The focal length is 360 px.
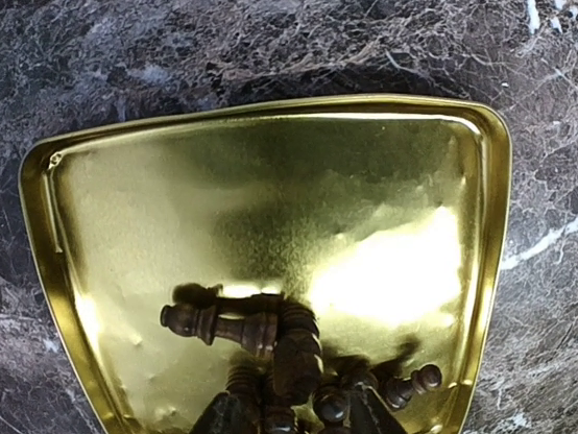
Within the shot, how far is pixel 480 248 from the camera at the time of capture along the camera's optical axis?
129 millimetres

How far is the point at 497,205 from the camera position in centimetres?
12.1

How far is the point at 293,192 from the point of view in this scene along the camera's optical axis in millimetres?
121

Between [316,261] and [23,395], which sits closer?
[316,261]

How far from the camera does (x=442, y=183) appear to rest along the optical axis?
0.122m

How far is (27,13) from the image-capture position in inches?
3.87

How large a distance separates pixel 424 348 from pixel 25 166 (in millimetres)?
175

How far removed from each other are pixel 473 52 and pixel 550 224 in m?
0.083

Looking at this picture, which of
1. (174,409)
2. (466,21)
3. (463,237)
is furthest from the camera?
(174,409)

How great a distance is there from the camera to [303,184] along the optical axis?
0.394 ft

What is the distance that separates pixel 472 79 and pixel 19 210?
0.611 ft

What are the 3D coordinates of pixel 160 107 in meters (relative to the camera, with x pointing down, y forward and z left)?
(-0.037, 0.113, 0.044)

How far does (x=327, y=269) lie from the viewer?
0.424 ft

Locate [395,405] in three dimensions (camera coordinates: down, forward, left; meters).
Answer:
(0.078, 0.129, -0.044)

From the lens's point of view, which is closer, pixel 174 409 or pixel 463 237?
pixel 463 237

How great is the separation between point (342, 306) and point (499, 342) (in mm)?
88

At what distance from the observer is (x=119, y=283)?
0.128m

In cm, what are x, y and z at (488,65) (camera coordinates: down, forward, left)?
(-5.7, 11.2, -7.5)

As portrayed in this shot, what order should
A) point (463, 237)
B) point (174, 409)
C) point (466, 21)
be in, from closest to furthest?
point (466, 21) < point (463, 237) < point (174, 409)

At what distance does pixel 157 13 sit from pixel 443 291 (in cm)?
15.0

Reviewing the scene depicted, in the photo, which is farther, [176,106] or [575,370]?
[575,370]

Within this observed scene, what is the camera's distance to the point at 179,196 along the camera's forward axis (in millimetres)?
120

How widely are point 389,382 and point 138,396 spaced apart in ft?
0.379
